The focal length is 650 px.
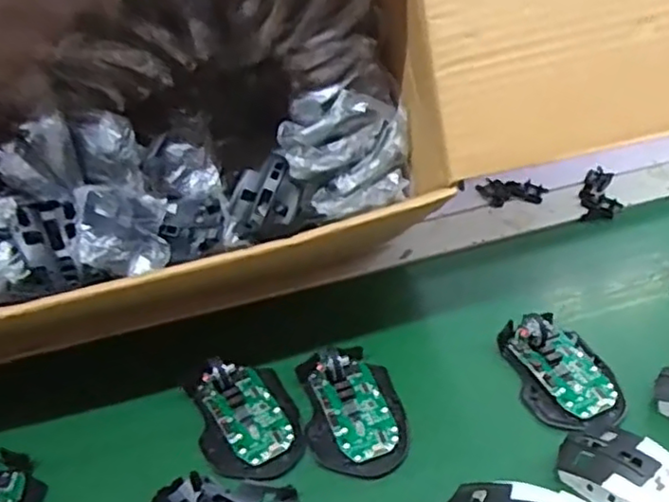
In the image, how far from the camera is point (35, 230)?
502 mm

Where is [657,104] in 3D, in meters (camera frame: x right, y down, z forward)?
(0.212, -0.092, 0.435)

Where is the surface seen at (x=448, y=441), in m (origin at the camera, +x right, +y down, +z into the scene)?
(0.084, 0.140, 0.452)

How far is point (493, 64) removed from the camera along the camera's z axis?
444 millimetres

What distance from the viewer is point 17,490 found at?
1.517 feet

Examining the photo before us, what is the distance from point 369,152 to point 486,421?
0.747ft

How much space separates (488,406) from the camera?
47.6 centimetres

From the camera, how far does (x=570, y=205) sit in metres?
0.653

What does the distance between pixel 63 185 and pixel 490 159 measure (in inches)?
12.53

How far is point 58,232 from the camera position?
50.9 cm

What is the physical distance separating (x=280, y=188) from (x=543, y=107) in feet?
0.729

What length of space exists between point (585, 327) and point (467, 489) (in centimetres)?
19.0

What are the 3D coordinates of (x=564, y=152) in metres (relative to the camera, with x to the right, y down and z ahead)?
(0.157, -0.063, 0.450)

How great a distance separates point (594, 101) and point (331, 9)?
0.733 ft

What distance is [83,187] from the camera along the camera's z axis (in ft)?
1.673

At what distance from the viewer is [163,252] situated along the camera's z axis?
52.9cm

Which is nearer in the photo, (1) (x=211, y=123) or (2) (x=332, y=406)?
(2) (x=332, y=406)

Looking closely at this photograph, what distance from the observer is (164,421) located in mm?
502

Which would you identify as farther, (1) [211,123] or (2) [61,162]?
(1) [211,123]

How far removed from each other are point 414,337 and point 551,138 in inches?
7.66
